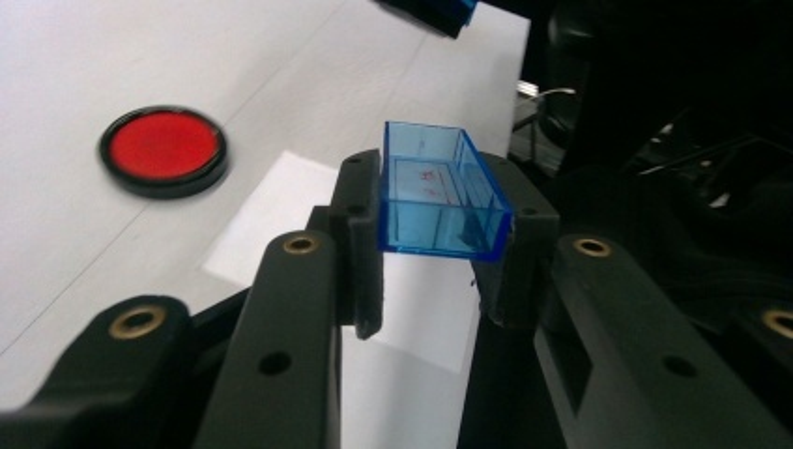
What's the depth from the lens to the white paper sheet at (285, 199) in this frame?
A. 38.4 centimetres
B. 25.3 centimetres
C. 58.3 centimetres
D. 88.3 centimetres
B.
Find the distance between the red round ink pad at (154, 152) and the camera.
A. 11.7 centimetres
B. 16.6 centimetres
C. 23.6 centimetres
C.
